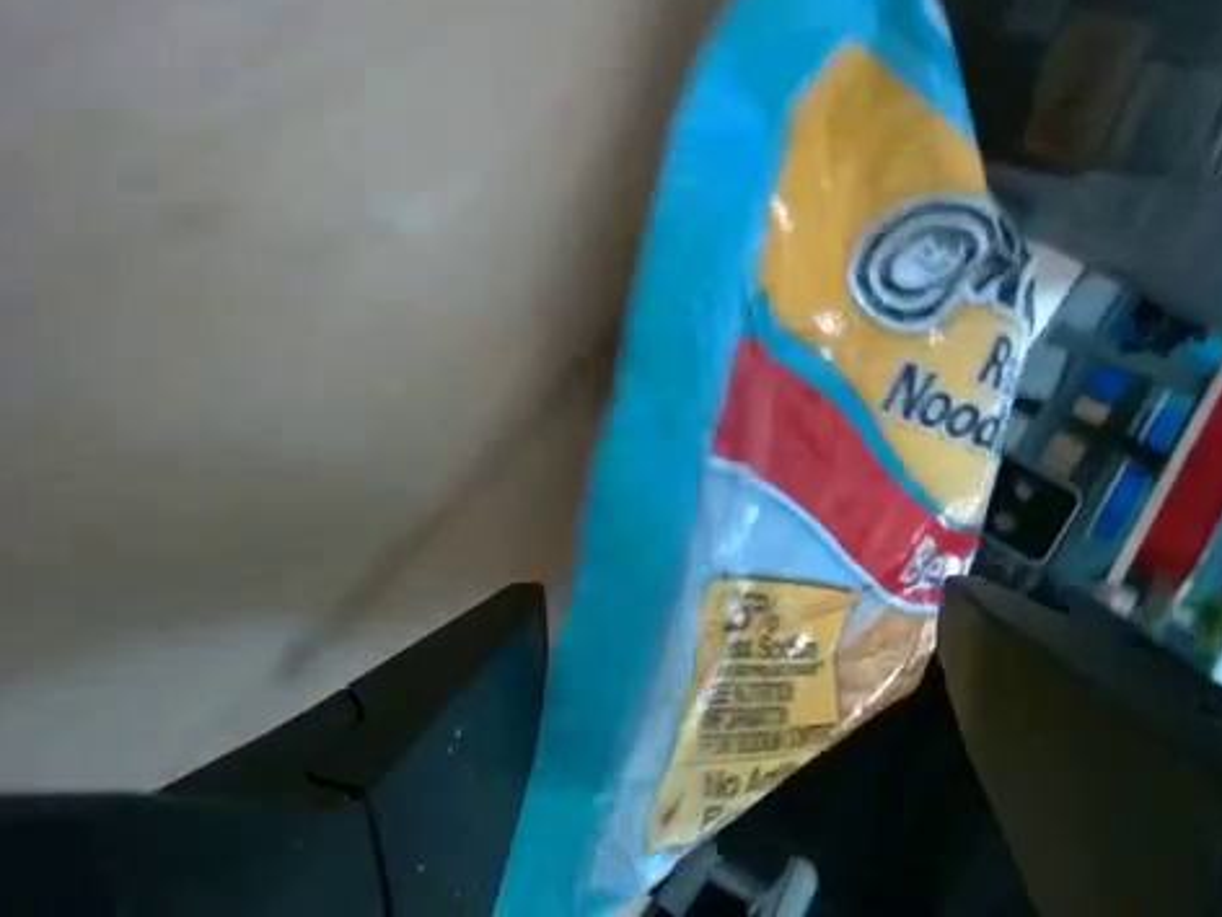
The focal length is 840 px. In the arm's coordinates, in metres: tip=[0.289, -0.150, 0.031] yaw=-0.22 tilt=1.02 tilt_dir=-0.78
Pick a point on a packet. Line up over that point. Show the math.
Packet: at (824, 426)
Spot straight below the gripper: (723, 596)
Gap right in the picture ≈ 0.026 m
Gap up in the picture ≈ 0.010 m
Picture right, in the arm's axes = (cos(yaw), sin(yaw)) = (cos(-0.22), sin(-0.22)) = (0.976, -0.218)
Picture up, in the arm's axes = (-sin(yaw), cos(yaw)) = (0.218, 0.976)
Move = gap right · picture right + gap up · picture up = 0.026 · (0.976, -0.218) + 0.010 · (0.218, 0.976) = (0.028, 0.004) m
New position = tip + move = (0.289, -0.150) + (0.028, 0.004) = (0.317, -0.146) m
Distance to move = √(0.028² + 0.004²) = 0.028 m
Already lined up (within 0.02 m)? 0.028 ≥ 0.02, so no
